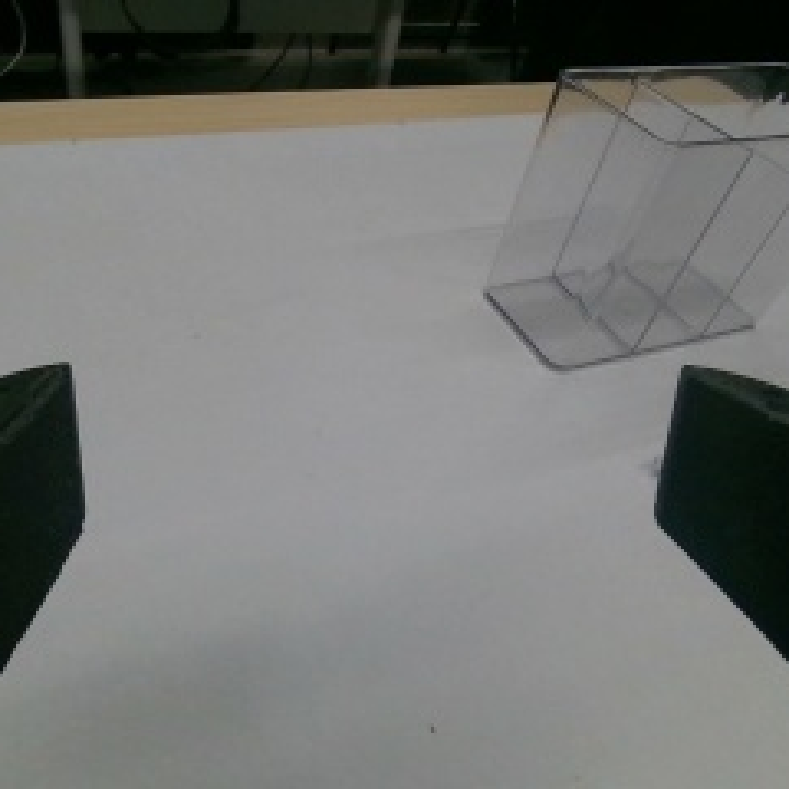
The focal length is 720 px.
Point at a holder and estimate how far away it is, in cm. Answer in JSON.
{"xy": [692, 185], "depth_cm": 24.3}
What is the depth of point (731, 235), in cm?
27.4
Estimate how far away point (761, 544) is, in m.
0.086
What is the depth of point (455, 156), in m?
0.429
